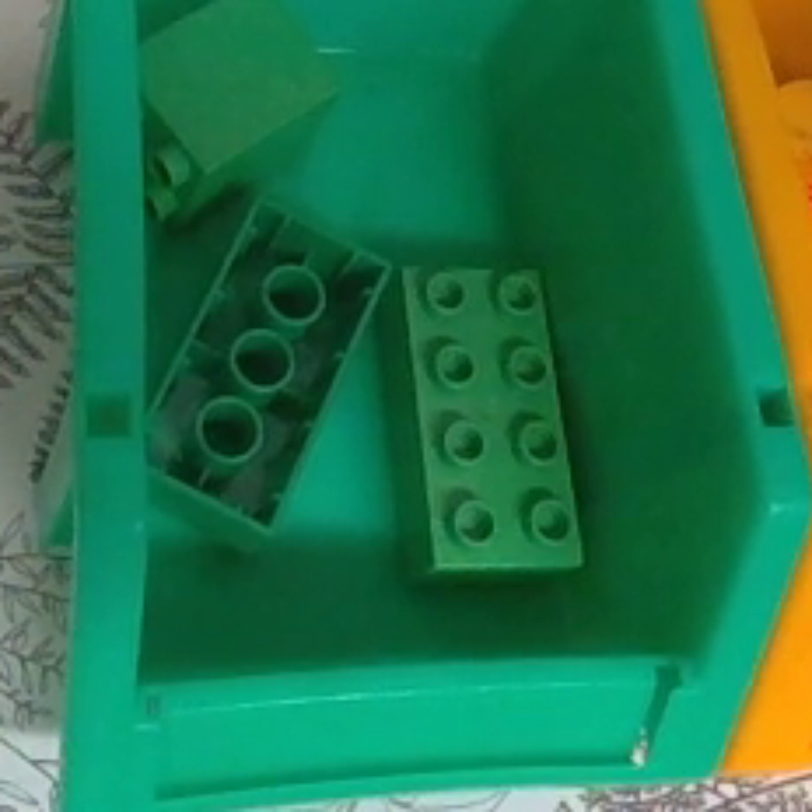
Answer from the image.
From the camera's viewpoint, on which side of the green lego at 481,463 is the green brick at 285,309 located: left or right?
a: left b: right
a
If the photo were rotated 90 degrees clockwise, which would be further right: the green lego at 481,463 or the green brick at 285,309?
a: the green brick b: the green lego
a
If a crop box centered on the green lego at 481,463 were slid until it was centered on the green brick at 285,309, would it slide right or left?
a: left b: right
a
